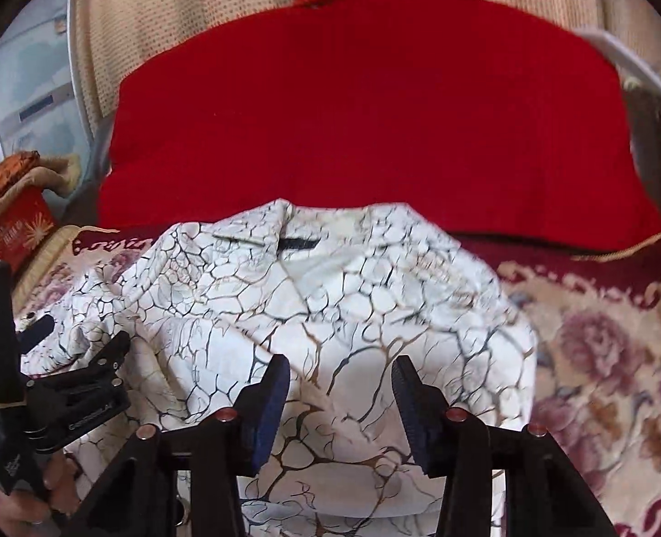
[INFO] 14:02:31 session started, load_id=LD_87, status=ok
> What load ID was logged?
LD_87
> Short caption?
Crackle-patterned white garment on floral fabric
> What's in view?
patterned white garment, red cloth-covered panel, floral fabric, black grippers, part of a hand
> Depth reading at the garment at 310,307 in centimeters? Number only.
23.3
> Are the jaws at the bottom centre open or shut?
They are open, with a gap between them.
